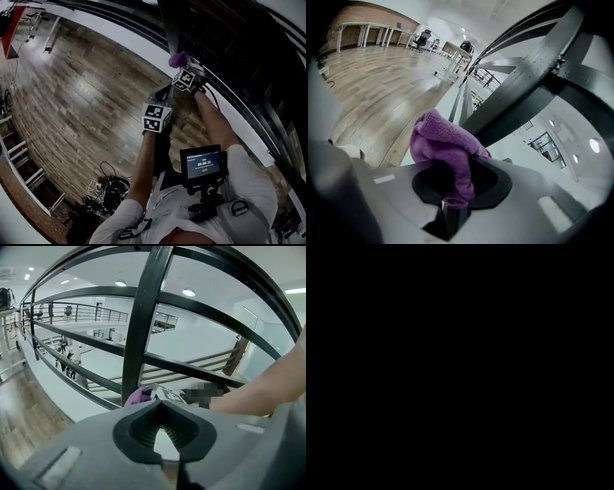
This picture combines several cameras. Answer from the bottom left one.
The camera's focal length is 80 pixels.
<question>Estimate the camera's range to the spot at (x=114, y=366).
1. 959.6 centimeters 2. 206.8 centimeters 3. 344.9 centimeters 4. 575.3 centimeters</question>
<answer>2</answer>
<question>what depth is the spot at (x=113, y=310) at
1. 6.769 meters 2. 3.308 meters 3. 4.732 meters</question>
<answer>3</answer>
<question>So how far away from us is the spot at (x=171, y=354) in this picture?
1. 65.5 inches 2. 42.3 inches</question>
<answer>1</answer>
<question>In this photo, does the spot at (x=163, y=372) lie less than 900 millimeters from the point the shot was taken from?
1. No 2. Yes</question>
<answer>1</answer>
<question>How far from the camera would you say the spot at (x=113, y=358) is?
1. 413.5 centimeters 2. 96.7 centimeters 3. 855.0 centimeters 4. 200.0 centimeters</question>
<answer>4</answer>
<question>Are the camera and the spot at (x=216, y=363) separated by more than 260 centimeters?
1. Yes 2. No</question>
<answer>2</answer>
